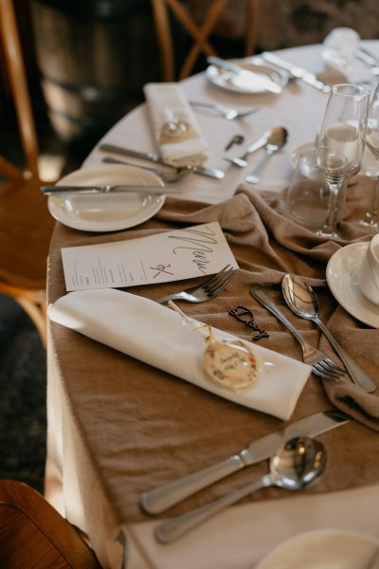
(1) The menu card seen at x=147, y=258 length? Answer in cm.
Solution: I'd put the menu card seen at x=147, y=258 at 18.3 centimeters.
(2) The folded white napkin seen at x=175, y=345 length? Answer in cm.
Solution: I'd put the folded white napkin seen at x=175, y=345 at 24.8 centimeters.
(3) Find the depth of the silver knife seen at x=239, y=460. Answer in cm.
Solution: 74.6 centimeters from the camera.
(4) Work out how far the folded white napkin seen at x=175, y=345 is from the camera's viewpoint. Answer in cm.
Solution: It's 82.6 centimeters away.
